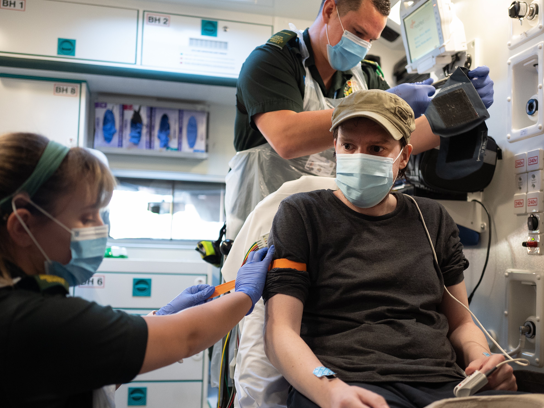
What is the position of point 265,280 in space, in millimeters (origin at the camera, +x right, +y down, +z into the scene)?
(-18, 214, 1376)

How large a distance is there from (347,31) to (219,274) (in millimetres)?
1618

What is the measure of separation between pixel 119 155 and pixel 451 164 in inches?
111

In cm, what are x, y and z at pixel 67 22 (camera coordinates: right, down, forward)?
(-145, -129, 353)

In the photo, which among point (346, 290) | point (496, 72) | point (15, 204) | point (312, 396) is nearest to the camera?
point (15, 204)

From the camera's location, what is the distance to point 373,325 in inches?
51.8

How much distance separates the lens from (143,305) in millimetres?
3271

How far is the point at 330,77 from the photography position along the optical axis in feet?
7.28

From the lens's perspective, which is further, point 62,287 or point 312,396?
point 312,396

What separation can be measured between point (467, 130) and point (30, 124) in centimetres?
302

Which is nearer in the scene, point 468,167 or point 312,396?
point 312,396

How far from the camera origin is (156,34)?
11.9ft

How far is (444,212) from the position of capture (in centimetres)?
161

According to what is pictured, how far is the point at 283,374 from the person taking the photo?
125 cm

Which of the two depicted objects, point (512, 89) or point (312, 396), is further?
point (512, 89)

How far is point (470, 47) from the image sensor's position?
2846 mm

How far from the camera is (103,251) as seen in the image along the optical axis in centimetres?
106

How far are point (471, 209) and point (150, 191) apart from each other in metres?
2.55

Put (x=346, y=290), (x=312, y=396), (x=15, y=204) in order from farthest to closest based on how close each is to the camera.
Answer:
(x=346, y=290) > (x=312, y=396) > (x=15, y=204)

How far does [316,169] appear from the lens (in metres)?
2.11

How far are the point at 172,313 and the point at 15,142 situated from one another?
1.85ft

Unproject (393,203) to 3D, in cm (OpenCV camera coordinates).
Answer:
(39, 0, 160)

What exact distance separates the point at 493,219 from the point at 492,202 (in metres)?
0.09
